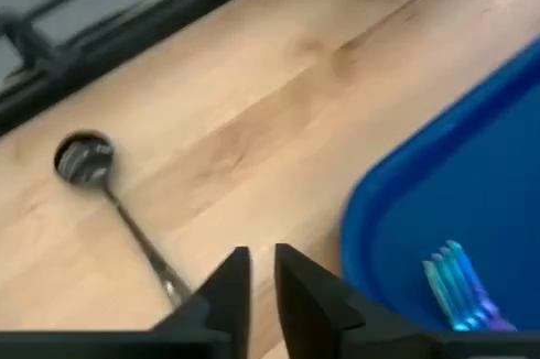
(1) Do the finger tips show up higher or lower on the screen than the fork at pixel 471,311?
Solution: Higher
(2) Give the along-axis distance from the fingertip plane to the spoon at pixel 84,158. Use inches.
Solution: 5.5 inches
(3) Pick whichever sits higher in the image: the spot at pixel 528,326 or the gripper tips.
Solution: The gripper tips
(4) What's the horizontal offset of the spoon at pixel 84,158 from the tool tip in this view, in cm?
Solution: Left 10.9 centimeters
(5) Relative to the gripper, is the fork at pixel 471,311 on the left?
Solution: No
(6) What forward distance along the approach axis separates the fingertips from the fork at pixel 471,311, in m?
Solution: 0.058 meters
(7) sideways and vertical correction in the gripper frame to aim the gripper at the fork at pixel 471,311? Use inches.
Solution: Right 4.6 inches and down 2.5 inches
